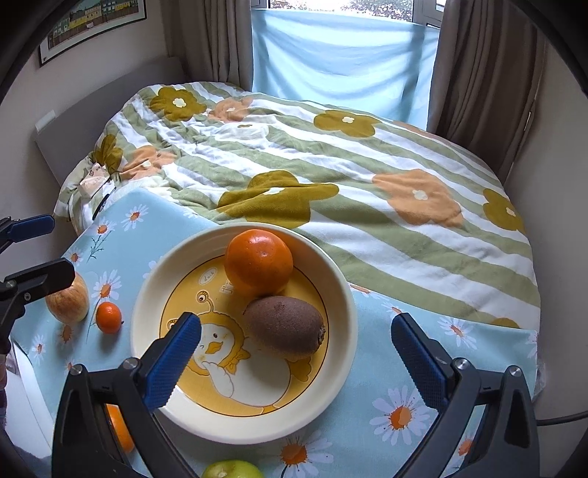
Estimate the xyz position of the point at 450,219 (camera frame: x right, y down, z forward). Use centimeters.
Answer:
(42.7, -8.6, 50.8)

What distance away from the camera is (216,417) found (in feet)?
0.448

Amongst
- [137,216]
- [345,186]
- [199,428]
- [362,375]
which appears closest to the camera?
[199,428]

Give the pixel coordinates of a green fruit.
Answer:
(232, 470)

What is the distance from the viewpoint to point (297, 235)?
0.704 ft

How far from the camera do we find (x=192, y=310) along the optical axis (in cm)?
20.1

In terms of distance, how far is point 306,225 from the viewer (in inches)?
19.59

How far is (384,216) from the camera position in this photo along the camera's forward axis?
19.90 inches

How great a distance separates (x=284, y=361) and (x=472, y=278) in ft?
1.569

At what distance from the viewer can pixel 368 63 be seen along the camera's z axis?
88.3cm

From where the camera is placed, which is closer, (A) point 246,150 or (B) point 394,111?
(A) point 246,150

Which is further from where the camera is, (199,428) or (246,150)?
(246,150)

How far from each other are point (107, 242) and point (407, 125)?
1.159 metres

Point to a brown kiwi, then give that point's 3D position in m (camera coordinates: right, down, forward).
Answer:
(285, 327), at (-0.007, 0.056, 0.158)

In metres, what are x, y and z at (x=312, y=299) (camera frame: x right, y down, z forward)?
(0.017, 0.044, 0.206)

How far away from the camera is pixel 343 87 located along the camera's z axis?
41.48 inches

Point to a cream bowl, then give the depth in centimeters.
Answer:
(338,294), 18.5 centimeters

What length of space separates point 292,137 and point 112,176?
78.6 cm

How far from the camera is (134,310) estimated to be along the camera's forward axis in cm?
16.8

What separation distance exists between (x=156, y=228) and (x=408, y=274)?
47.6 centimetres
